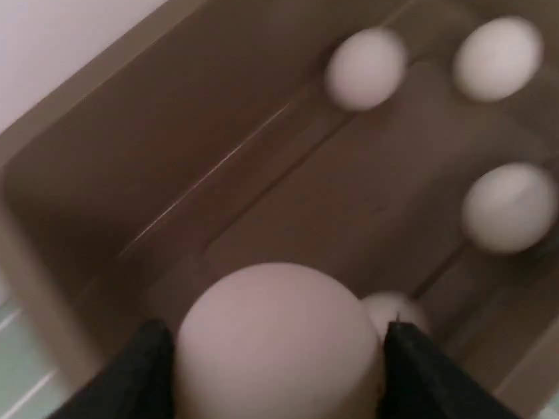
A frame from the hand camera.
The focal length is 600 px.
Question: To grasp the plain ball at x=364, y=75, what opening width is needed?
Answer: Approx. 54 millimetres.

Question: Work out how far the plain ball at x=364, y=75 is from the camera's viewpoint.
Answer: Approx. 333 millimetres.

